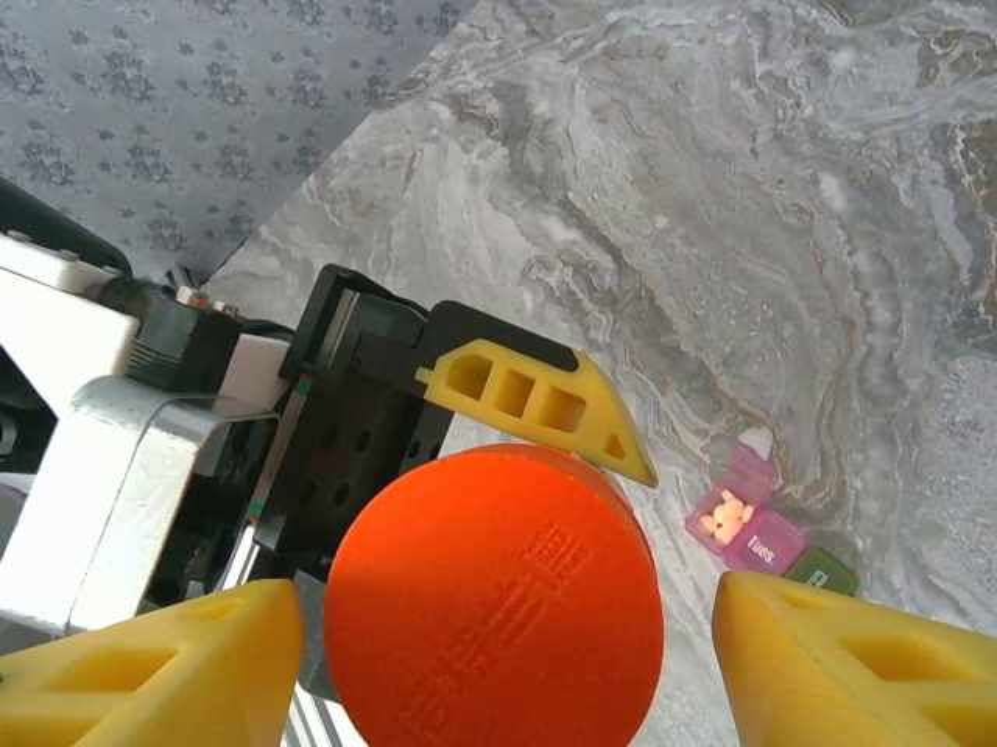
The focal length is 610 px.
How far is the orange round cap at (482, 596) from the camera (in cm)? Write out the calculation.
Physical size ~ 4.8 cm
Edge pixels: (327, 596), (658, 596)
Apparent size = 658 - 327 = 331 px
Depth = focal length * physical size / apparent size = 610 * 4.8 / 331 = 8.8 cm
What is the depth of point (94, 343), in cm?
10.3
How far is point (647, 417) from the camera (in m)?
0.408
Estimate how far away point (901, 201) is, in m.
0.384
